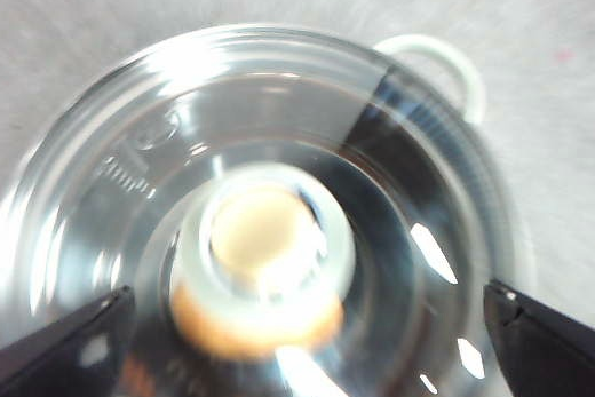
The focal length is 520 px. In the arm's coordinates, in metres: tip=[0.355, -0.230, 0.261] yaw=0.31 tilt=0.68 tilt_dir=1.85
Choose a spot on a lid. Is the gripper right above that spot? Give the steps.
Lid: pixel (295, 206)
Going straight down, the gripper lands at: (307, 325)
Offset right in the image ≈ -0.004 m
Offset up in the image ≈ 0.041 m
Image right, in the arm's axes = (cos(yaw), sin(yaw)) = (cos(0.31), sin(0.31)) = (0.952, 0.305)
Image up, in the arm's axes = (-sin(yaw), cos(yaw)) = (-0.305, 0.952)
Move = offset right · image right + offset up · image up = -0.004 · (0.952, 0.305) + 0.041 · (-0.305, 0.952) = (-0.016, 0.038) m
New position = tip + move = (0.355, -0.230) + (-0.016, 0.038) = (0.339, -0.192) m
Length of the move = √((-0.016)² + 0.038²) = 0.041 m
Lined up (within 0.02 m)? 0.041 ≥ 0.02, so no
